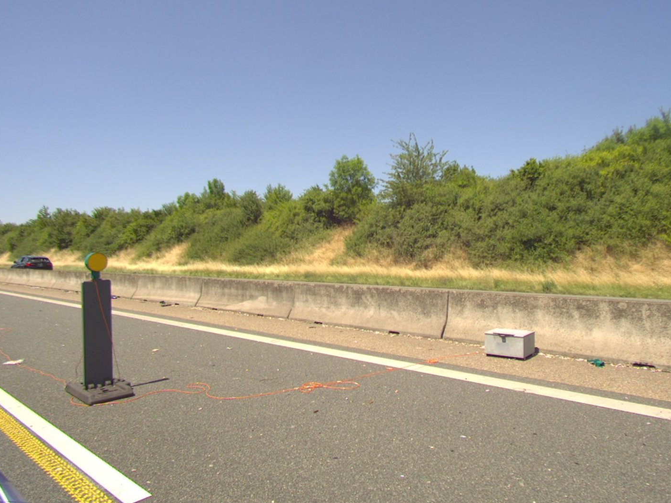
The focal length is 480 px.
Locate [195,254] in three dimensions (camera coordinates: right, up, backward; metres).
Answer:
(-15.54, -0.32, -54.49)

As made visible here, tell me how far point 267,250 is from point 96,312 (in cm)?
3231

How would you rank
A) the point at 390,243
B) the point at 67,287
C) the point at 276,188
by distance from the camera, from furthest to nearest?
1. the point at 276,188
2. the point at 390,243
3. the point at 67,287

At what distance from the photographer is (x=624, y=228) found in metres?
25.6

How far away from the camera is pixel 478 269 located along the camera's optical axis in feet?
98.4

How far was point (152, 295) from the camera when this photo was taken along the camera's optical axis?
15442 millimetres

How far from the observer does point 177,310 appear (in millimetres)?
13315

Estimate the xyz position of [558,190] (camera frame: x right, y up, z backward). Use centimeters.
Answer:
(1426, 382, -2932)

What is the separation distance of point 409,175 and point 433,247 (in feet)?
28.2

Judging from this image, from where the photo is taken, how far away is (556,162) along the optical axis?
31855mm

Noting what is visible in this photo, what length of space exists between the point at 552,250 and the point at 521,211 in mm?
3134

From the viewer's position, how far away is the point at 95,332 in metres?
9.45

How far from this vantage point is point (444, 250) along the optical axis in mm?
32829

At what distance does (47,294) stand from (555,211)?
91.1ft

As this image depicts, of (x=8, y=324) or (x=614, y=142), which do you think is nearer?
(x=8, y=324)

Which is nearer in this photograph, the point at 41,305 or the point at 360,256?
the point at 41,305

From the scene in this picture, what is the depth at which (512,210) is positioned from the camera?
98.2 ft

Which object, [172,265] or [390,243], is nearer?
[390,243]

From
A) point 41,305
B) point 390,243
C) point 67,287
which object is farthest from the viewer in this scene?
point 390,243

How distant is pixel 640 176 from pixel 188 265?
142ft

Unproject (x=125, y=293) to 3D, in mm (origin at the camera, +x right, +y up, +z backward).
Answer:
(-7084, -1383, -16771)

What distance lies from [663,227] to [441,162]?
18515 millimetres

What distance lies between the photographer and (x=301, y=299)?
10.5 m
